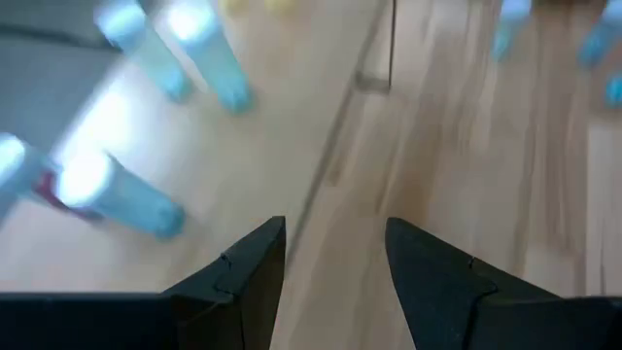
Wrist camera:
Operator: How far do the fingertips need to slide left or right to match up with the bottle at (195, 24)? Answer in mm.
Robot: left by 72mm
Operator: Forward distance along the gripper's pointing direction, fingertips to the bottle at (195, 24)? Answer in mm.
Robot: 85mm
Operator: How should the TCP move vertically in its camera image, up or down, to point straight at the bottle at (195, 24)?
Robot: up
